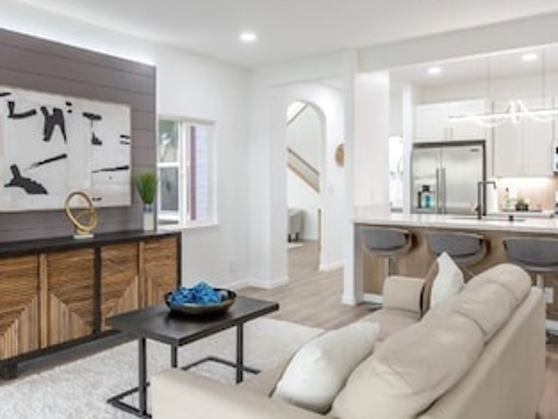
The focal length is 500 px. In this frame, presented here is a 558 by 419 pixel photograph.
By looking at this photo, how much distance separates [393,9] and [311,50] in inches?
58.3

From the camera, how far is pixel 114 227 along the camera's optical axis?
457 centimetres

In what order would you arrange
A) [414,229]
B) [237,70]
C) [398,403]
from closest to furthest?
[398,403], [414,229], [237,70]

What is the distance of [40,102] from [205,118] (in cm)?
217

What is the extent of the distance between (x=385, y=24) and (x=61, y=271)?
138 inches

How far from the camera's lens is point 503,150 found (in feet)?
23.0

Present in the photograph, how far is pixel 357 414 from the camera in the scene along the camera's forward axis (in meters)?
1.41

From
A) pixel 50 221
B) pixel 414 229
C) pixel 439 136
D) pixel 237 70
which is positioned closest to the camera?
pixel 50 221

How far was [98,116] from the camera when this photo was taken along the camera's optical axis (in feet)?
14.2

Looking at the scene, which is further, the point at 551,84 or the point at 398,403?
the point at 551,84

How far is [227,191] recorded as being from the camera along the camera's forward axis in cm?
603

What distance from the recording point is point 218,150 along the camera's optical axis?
5894mm

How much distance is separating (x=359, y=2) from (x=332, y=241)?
4.37m

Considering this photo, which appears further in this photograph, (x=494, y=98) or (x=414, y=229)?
(x=494, y=98)

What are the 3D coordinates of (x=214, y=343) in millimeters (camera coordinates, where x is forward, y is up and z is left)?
(4061, -1084, 536)

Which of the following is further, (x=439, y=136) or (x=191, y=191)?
(x=439, y=136)

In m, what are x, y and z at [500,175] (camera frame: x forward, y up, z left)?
(7.02, 0.47, -2.97)

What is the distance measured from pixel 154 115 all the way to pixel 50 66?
1.15 metres

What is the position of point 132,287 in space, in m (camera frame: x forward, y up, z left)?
(4.12, -0.65, 1.23)

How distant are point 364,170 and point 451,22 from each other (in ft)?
5.80

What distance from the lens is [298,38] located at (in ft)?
16.5

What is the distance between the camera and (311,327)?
4.60 m

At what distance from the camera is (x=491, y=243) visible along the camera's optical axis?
186 inches
